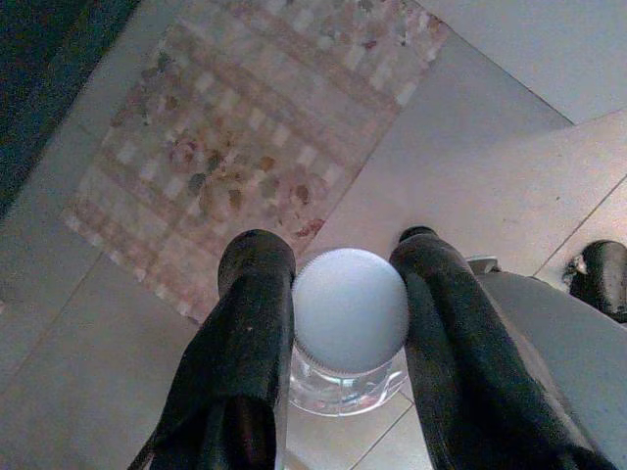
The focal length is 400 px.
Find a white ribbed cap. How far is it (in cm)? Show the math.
Location: (351, 320)
Edges: (347, 249), (354, 372)
Apparent size = sqrt((354 - 347)**2 + (372 - 249)**2) = 123 px
True size ~ 2.7 cm
Depth = focal length * true size / apparent size = 400 * 2.7 / 123 = 8.8 cm
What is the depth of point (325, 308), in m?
0.086
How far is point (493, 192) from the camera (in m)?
0.623
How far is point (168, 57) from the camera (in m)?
0.680
